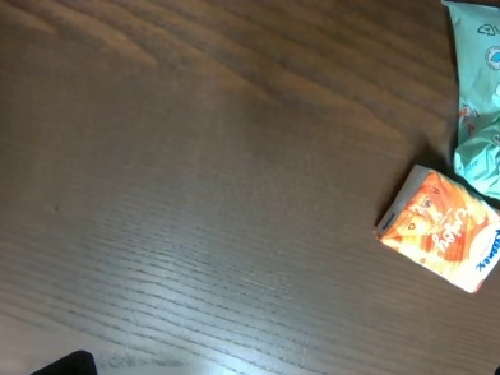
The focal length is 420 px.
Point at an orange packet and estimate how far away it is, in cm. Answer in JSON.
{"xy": [440, 227], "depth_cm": 24.7}
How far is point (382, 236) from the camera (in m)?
0.254
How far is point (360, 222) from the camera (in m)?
0.274
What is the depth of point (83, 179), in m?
0.256
